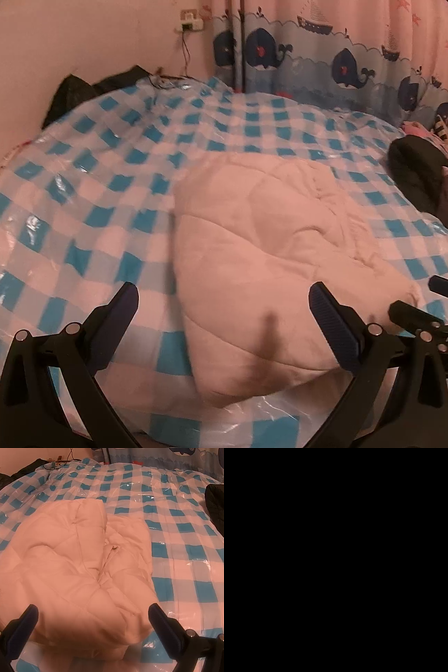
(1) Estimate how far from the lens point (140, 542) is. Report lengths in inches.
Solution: 10.4
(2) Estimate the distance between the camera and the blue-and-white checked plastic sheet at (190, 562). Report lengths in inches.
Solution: 11.4
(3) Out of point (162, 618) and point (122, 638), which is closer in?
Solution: point (162, 618)
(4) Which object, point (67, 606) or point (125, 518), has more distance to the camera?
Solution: point (125, 518)
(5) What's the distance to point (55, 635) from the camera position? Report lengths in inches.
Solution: 4.5
